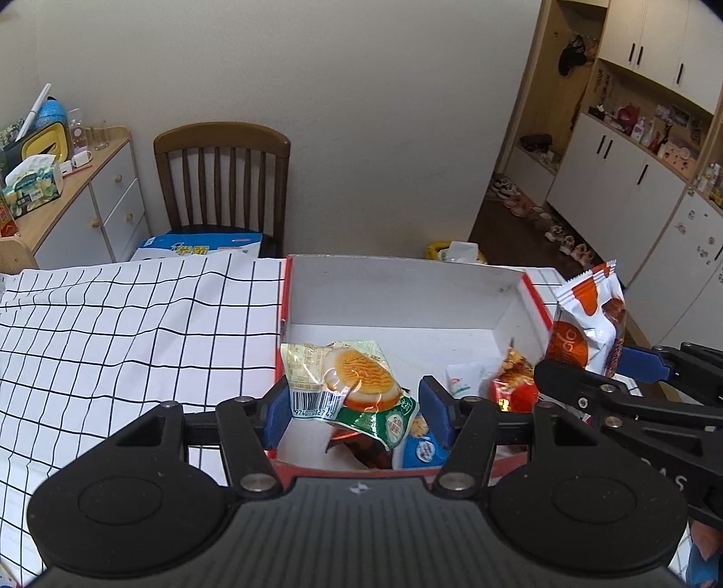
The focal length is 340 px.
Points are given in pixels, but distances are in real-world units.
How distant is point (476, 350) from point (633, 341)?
1877mm

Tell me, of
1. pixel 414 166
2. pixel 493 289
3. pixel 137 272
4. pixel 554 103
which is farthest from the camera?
pixel 554 103

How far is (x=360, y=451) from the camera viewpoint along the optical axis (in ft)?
0.877

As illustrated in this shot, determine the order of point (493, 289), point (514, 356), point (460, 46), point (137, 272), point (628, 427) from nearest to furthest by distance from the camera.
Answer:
point (628, 427), point (514, 356), point (493, 289), point (137, 272), point (460, 46)

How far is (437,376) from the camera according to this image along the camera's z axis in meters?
0.377

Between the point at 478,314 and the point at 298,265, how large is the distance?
0.231 meters

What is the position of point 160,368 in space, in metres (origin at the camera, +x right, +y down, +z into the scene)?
(-0.220, 0.074, 0.327)

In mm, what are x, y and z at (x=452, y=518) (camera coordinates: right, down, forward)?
(17, 38, 49)

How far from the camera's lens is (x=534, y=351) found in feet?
1.092

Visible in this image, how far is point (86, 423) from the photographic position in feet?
0.848

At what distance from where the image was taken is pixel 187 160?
2.900 ft

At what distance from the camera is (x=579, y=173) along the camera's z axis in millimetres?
1847

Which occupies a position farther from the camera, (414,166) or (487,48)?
(414,166)

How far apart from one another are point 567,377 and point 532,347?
9.18 inches

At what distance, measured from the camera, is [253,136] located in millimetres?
827

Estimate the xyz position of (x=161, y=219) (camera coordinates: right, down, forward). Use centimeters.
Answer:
(-68.1, -28.8, 101.3)

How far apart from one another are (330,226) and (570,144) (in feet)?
6.374

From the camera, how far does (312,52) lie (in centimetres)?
74.7

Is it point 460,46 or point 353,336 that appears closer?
point 353,336

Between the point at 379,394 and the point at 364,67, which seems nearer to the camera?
the point at 379,394

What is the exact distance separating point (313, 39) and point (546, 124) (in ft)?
8.372

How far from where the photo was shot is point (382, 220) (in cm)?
123.3

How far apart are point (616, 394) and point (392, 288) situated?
11.13 inches
